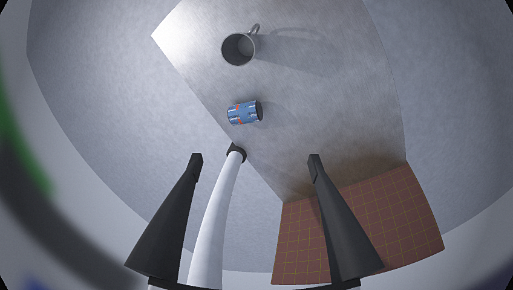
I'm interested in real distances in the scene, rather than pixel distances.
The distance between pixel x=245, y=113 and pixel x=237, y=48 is 220mm.
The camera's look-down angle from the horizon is 52°.
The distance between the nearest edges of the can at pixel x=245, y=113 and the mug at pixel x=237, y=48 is 142mm.
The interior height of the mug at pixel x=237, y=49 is 125mm.
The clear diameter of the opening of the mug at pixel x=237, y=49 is 88mm.
